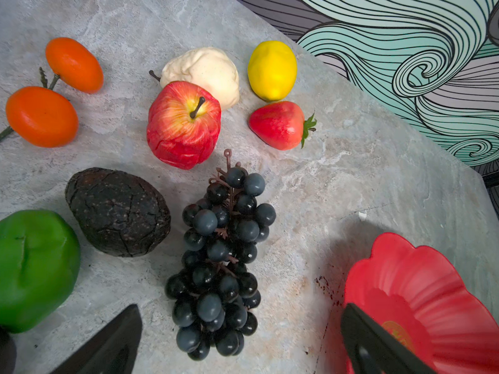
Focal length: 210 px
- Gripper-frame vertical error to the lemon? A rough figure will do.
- Up by 10 cm.
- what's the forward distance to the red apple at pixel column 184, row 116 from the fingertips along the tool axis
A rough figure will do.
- 12 cm.
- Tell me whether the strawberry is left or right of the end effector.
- Right.
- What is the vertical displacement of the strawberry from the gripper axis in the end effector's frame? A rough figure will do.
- Up by 4 cm.
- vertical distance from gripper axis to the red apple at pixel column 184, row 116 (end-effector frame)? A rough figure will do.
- Up by 6 cm.
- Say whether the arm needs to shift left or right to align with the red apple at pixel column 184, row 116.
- Left.
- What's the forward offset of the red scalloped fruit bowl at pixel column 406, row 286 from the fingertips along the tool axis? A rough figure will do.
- 14 cm.
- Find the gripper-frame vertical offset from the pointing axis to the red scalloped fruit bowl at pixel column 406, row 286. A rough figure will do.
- Down by 16 cm.
